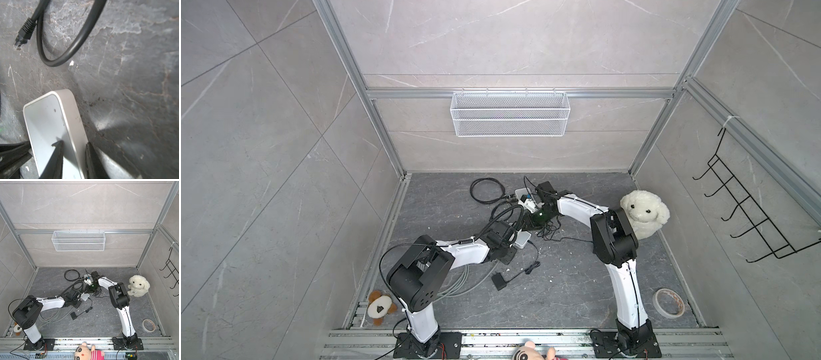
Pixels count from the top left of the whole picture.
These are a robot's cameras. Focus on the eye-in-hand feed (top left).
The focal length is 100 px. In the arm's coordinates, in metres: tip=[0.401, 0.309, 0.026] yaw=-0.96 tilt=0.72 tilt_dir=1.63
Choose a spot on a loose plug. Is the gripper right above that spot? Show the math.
Loose plug: pixel (22, 37)
Where the gripper would land: (74, 146)
Error right in the picture ≈ -0.074 m
Error up in the picture ≈ 0.108 m
Picture right, in the arm's axes = (cos(yaw), sin(yaw)) = (cos(-0.96), sin(-0.96)) = (0.574, -0.819)
Picture up, in the arm's axes = (-sin(yaw), cos(yaw)) = (0.819, 0.574)
Move = error right × picture right + error up × picture up = -0.074 × (0.574, -0.819) + 0.108 × (0.819, 0.574) = (0.046, 0.123) m
Goal = tip + move = (0.401, 0.309) + (0.046, 0.123) = (0.447, 0.432) m
Length of the move = √(0.046² + 0.123²) = 0.131 m
Lined up (within 0.02 m)? 0.131 ≥ 0.02, so no
